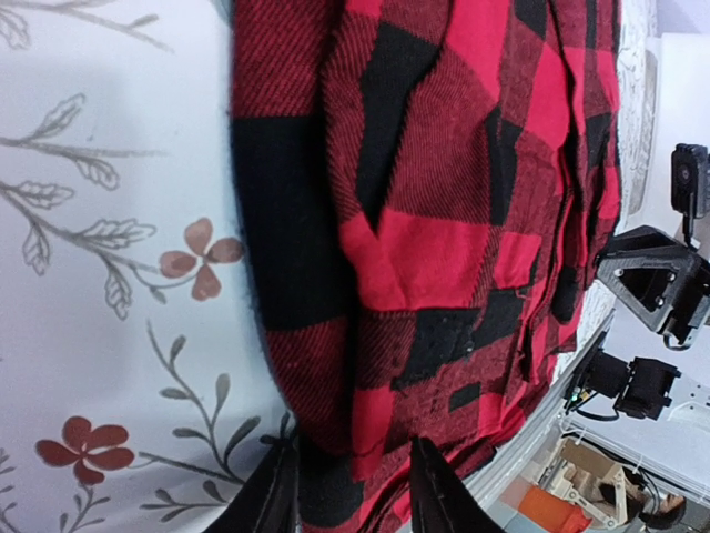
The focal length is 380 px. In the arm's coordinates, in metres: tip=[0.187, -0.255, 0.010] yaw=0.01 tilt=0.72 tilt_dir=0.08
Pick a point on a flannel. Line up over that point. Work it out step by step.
Flannel: at (425, 143)
Going straight down, the gripper lands at: (352, 453)
Gap right in the picture ~ 0.023 m
Gap up in the picture ~ 0.078 m
Picture right, in the arm's axes = (cos(yaw), sin(yaw)) = (cos(0.01), sin(0.01)) = (1.000, 0.010)
Picture up, in the arm's axes = (-sin(yaw), cos(yaw)) = (-0.010, 1.000)
Move = gap right * picture right + gap up * picture up = 0.023 * (1.000, 0.010) + 0.078 * (-0.010, 1.000) = (0.022, 0.078) m
Target = tip + move = (0.187, -0.255) + (0.022, 0.078) = (0.209, -0.177) m
Distance to move = sqrt(0.022**2 + 0.078**2) = 0.081 m
Lined up already (within 0.02 m)? 0.081 >= 0.02, so no
